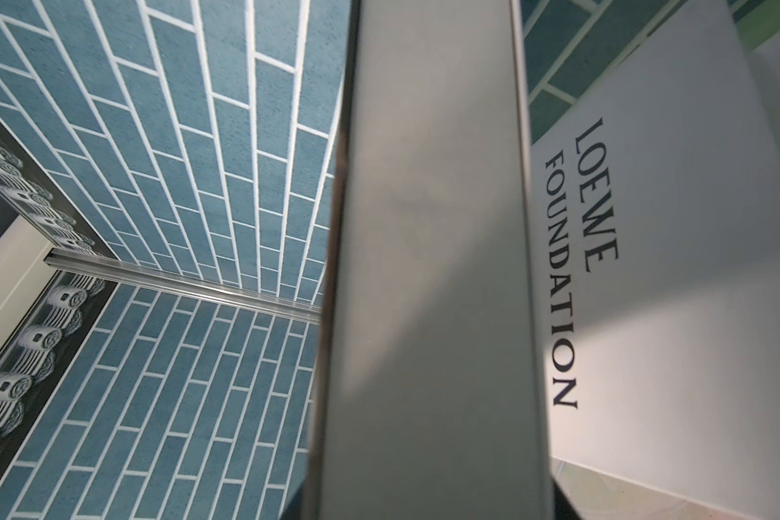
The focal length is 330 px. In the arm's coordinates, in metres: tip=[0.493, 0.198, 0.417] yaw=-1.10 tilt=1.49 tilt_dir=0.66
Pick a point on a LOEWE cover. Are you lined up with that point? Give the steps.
LOEWE cover: at (657, 264)
Going straight down, the gripper lands at: (639, 476)
Error right in the picture: about 0.049 m
Error up in the picture: about 0.052 m
Picture right, in the arm's axes = (cos(yaw), sin(yaw)) = (cos(-1.10), sin(-1.10)) = (0.454, -0.891)
Picture up, in the arm's axes = (-sin(yaw), cos(yaw)) = (0.891, 0.454)
Move = error right * picture right + error up * picture up = 0.049 * (0.454, -0.891) + 0.052 * (0.891, 0.454) = (0.069, -0.020) m
Target = tip + move = (0.493, 0.198) + (0.069, -0.020) = (0.562, 0.178) m
Distance to move = sqrt(0.069^2 + (-0.020)^2) = 0.072 m
Lined up (within 0.02 m)? 0.072 >= 0.02, so no
